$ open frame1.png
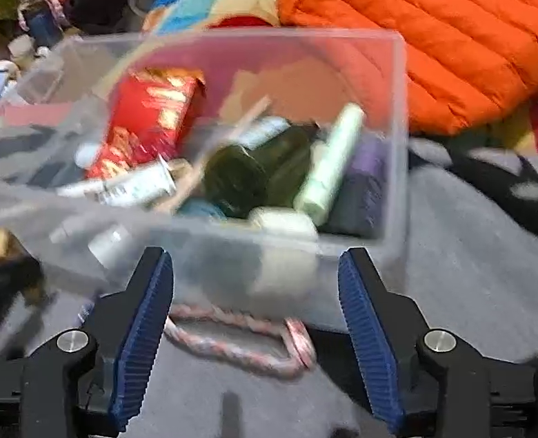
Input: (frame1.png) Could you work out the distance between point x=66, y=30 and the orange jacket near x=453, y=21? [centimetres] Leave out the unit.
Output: 112.1
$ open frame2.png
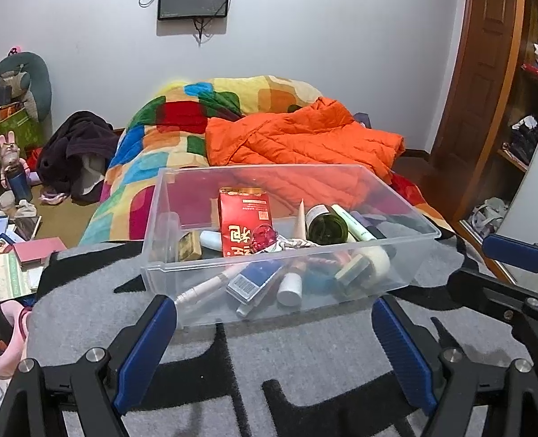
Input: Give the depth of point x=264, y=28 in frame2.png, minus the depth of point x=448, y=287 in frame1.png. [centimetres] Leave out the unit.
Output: 119.9
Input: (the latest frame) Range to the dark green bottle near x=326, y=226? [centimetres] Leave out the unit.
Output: 26.9
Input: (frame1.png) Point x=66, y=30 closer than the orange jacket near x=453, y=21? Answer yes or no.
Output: No
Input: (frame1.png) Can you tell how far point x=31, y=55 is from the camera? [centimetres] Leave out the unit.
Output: 95.0
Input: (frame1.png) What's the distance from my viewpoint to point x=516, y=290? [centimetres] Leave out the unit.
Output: 19.1
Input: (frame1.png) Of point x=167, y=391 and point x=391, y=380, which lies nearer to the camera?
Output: point x=391, y=380
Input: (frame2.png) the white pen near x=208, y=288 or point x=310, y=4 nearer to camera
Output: white pen near x=208, y=288
